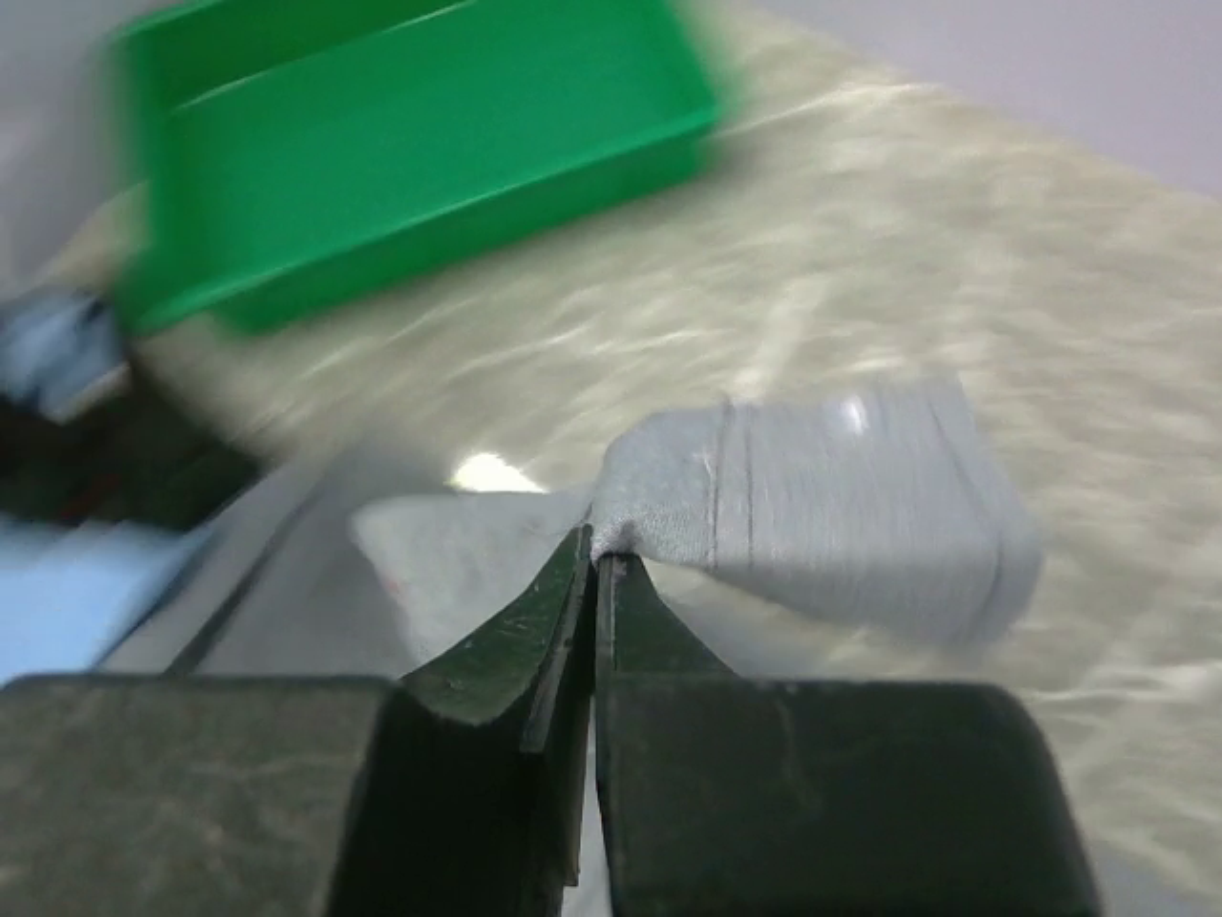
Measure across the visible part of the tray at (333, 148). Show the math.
Actual span ≈ 36.8 cm
Opposite edges: (136, 166), (703, 166)
Span in the image = 703 - 136 = 567 px
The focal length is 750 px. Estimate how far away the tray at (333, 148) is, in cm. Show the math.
Distance from the camera = focal length × actual span / span in the image = 750 × 36.8 / 567 = 48.7 cm
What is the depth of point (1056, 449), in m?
0.412
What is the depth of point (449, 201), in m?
0.430
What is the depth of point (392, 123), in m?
0.536
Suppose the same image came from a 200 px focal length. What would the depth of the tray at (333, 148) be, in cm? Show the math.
Distance from the camera = focal length × actual span / span in the image = 200 × 36.8 / 567 = 13.0 cm
